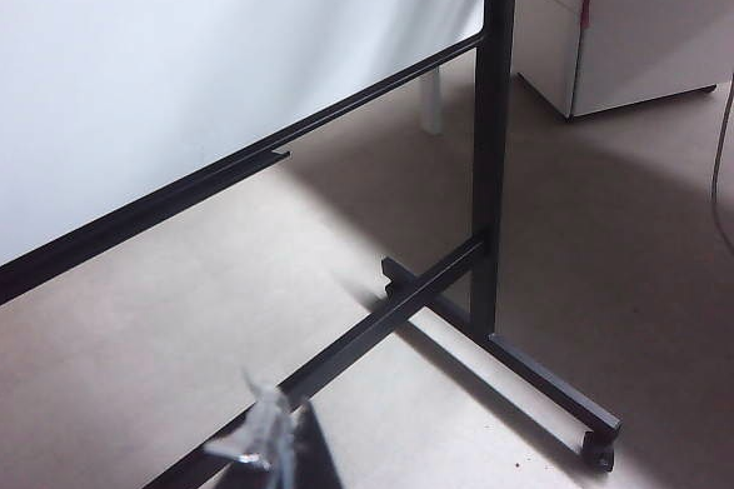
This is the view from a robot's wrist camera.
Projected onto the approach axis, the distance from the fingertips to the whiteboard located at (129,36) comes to 36 cm.
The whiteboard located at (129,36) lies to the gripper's left.
